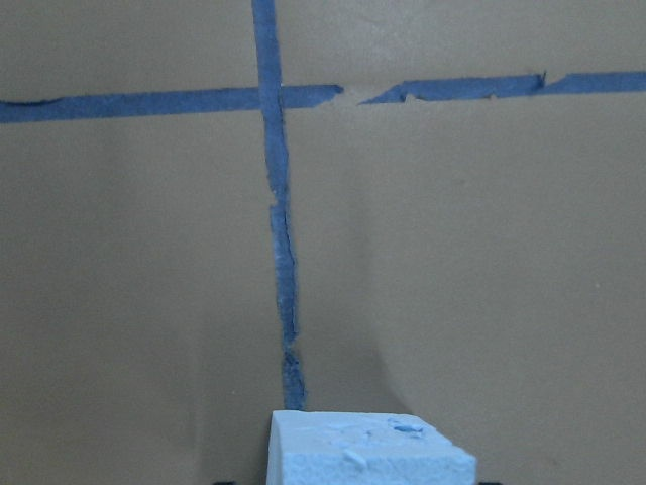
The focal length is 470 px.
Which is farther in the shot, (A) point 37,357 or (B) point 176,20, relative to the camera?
(B) point 176,20

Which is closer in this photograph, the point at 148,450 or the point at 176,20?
the point at 148,450

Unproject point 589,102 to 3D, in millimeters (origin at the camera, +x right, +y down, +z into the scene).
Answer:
(126, -67, 221)

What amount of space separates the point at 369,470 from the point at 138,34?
194mm

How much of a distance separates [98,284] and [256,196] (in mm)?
73

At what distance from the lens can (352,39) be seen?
8.36 inches

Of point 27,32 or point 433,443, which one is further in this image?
point 27,32

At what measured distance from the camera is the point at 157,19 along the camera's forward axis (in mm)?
205

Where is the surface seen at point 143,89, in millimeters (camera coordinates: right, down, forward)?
(-77, -67, 200)

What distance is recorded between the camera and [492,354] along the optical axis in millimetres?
202

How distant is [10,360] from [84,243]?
53 mm

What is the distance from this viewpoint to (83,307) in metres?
0.188

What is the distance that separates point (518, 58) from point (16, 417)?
0.864 feet

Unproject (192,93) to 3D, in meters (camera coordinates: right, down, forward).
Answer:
(-0.056, -0.065, 0.202)

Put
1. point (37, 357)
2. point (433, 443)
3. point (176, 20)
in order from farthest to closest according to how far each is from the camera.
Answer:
point (176, 20), point (37, 357), point (433, 443)

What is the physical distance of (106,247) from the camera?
0.628 ft

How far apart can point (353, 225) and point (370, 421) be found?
7.9 cm

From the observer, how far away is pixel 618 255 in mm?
214

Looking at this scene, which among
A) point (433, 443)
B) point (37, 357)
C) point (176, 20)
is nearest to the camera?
point (433, 443)

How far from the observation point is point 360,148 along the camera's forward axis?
207 mm

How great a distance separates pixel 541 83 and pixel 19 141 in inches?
9.10

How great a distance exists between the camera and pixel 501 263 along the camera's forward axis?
0.681 ft

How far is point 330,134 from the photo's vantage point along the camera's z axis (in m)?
0.206
